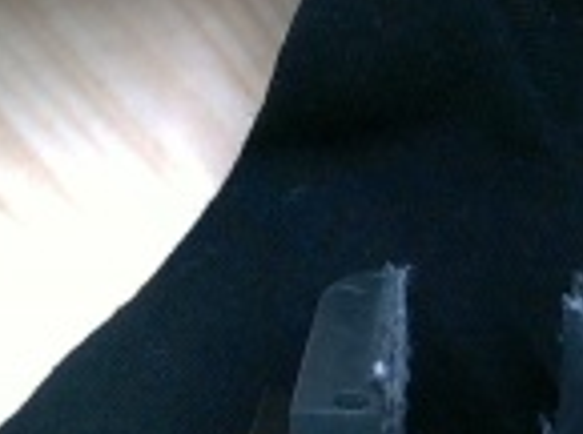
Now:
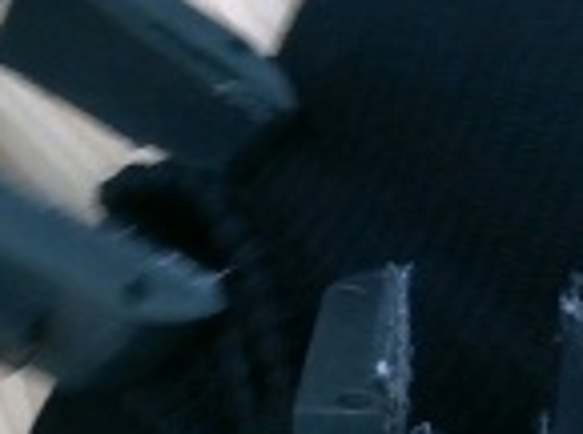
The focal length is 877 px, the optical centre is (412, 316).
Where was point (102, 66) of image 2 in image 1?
moved
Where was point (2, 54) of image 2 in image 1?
moved
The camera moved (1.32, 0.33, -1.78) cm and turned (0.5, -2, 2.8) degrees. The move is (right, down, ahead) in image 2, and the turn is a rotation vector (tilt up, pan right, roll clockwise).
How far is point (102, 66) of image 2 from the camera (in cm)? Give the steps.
In image 1: it moved, so can't triangulate
Depth ≈ 12.4 cm
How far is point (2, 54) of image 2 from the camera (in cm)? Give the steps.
In image 1: it moved, so can't triangulate
Depth ≈ 12.6 cm
